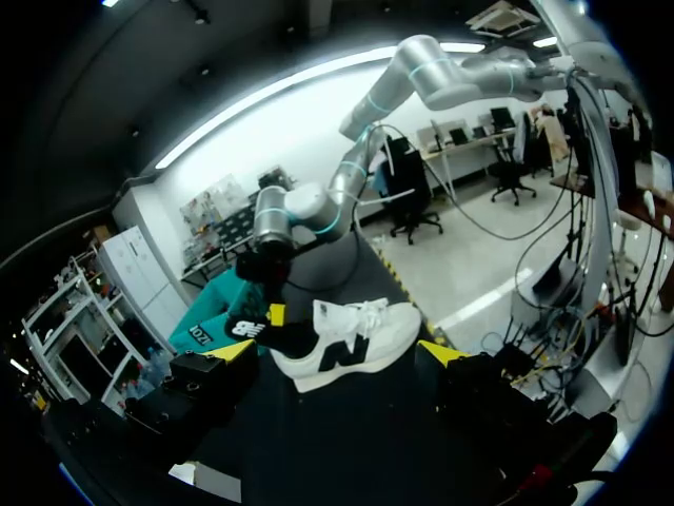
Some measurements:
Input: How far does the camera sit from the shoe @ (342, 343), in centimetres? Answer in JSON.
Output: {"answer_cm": 36.1}
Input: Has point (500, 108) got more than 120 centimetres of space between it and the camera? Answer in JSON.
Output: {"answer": true}
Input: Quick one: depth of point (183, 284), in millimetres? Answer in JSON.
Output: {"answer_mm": 3110}
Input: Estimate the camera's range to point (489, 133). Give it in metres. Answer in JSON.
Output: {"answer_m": 2.644}
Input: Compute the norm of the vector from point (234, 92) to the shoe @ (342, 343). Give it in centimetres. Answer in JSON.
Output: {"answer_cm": 339.1}
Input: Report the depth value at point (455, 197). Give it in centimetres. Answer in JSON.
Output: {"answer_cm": 289.1}
